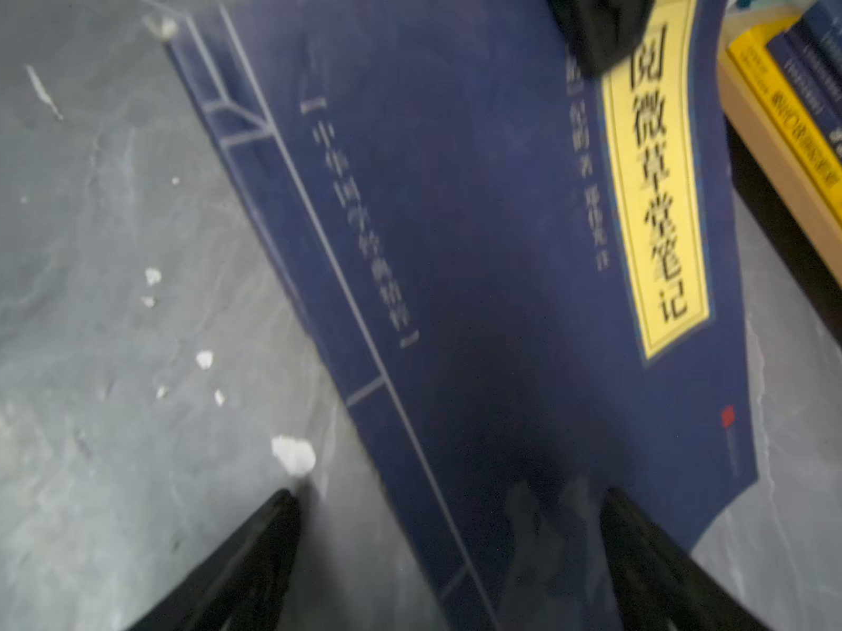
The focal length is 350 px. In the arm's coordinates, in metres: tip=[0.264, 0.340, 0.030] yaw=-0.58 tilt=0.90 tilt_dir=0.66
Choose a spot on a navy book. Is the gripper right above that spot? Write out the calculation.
Navy book: pixel (490, 206)
Spot straight below the gripper: (440, 506)
Error right in the image ≈ -0.002 m
Error up in the image ≈ 0.065 m
Image right, in the arm's axes = (cos(yaw), sin(yaw)) = (cos(-0.58), sin(-0.58)) = (0.836, -0.548)
Image up, in the arm's axes = (-sin(yaw), cos(yaw)) = (0.548, 0.836)
Move = error right * image right + error up * image up = -0.002 * (0.836, -0.548) + 0.065 * (0.548, 0.836) = (0.034, 0.055) m
New position = tip + move = (0.264, 0.340) + (0.034, 0.055) = (0.298, 0.395) m
Distance to move = sqrt(0.034^2 + 0.055^2) = 0.065 m
Lined up (within 0.02 m)? 0.065 >= 0.02, so no
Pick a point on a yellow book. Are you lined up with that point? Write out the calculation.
Yellow book: pixel (756, 64)
Spot straight below the gripper: (440, 506)
Error right in the image ≈ 0.183 m
Error up in the image ≈ 0.207 m
Image right, in the arm's axes = (cos(yaw), sin(yaw)) = (cos(-0.58), sin(-0.58)) = (0.836, -0.548)
Image up, in the arm's axes = (-sin(yaw), cos(yaw)) = (0.548, 0.836)
Move = error right * image right + error up * image up = 0.183 * (0.836, -0.548) + 0.207 * (0.548, 0.836) = (0.266, 0.073) m
New position = tip + move = (0.264, 0.340) + (0.266, 0.073) = (0.530, 0.413) m
Distance to move = sqrt(0.266^2 + 0.073^2) = 0.276 m
Lined up (within 0.02 m)? 0.276 >= 0.02, so no
